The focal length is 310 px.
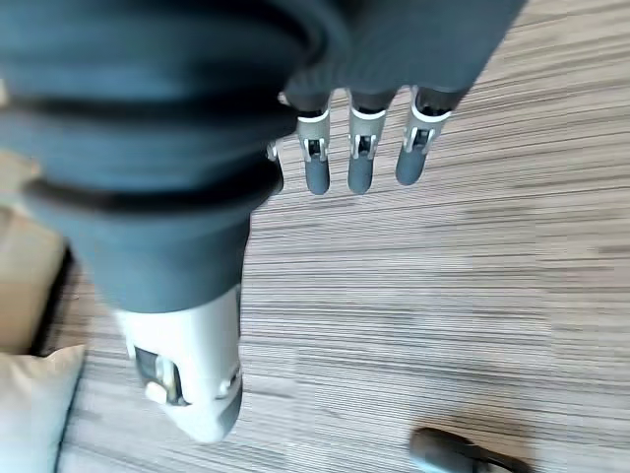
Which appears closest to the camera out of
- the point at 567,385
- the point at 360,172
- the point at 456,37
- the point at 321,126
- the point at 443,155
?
the point at 456,37

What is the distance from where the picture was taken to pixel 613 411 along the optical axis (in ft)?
1.504

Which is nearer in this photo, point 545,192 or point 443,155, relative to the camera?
point 545,192

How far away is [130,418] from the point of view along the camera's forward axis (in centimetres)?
73.9

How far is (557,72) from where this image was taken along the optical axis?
2.132 ft

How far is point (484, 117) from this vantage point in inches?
26.37

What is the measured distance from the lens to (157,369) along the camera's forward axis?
67 mm

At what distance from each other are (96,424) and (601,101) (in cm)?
132.2

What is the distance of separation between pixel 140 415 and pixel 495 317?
2.589 feet

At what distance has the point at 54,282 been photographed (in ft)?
3.313

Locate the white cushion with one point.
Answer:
[34,403]

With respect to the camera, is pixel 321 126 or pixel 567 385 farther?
pixel 567 385

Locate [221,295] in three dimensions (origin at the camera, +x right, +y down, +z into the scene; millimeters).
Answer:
(-16, 9, 64)

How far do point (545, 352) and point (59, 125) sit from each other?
26.12 inches

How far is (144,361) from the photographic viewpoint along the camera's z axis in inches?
2.65

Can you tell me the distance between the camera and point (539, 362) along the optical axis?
0.509 meters

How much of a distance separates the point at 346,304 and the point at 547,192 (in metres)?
0.431

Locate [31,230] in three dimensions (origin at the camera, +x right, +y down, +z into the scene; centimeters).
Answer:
(-84.8, -6.8, 97.7)
